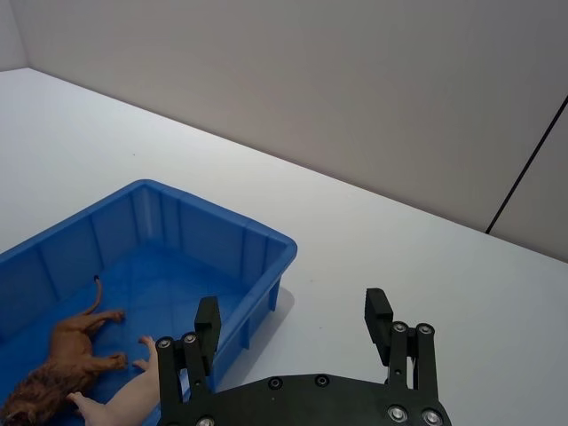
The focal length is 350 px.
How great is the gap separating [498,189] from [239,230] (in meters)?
0.348

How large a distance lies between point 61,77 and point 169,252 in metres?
0.634

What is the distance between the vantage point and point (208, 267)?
358 millimetres

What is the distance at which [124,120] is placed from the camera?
61.7 cm

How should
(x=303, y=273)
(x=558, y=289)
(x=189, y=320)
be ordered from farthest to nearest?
(x=558, y=289)
(x=303, y=273)
(x=189, y=320)

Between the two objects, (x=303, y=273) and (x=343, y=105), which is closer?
(x=303, y=273)

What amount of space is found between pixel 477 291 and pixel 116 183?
0.464 metres

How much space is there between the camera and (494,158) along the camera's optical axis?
0.435 m

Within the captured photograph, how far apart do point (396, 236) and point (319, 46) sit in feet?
0.901

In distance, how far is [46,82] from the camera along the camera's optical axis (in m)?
0.707

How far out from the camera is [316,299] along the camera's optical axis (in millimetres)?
349

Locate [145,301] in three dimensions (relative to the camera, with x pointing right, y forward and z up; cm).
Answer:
(-12.5, 31.7, -8.0)

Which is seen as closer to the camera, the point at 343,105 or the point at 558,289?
the point at 558,289

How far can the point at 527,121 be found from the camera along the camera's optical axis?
400 millimetres

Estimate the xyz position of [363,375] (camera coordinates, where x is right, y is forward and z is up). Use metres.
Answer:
(0.068, 0.290, -0.136)

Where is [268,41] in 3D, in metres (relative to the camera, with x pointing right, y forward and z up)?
(-0.019, 0.501, 0.248)

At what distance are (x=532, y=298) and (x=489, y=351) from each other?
111 mm

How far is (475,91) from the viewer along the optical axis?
1.349 feet

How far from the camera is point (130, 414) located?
21.3 cm

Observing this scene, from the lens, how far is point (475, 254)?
438 millimetres

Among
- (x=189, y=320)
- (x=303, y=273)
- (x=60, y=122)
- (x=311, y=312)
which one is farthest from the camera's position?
(x=60, y=122)

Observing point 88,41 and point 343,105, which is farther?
point 88,41

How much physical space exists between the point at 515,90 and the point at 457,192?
0.141 m
